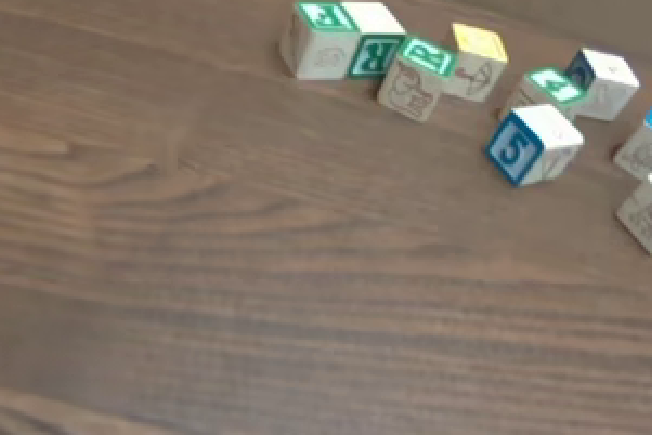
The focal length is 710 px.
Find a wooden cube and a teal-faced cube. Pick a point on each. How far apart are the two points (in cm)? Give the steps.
Wooden cube: pixel (536, 141), depth ~ 35.5 cm
Teal-faced cube: pixel (377, 27), depth ~ 38.7 cm
Offset in the image plane ~ 10.2 cm
Depth offset = 38.7 - 35.5 = 3.2 cm
Distance = sqrt(offset in the image plane**2 + depth offset**2) = sqrt(10.2**2 + 3.2**2) = 10.7 cm
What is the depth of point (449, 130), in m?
0.392
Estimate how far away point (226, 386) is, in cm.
24.8
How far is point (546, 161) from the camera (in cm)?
36.3
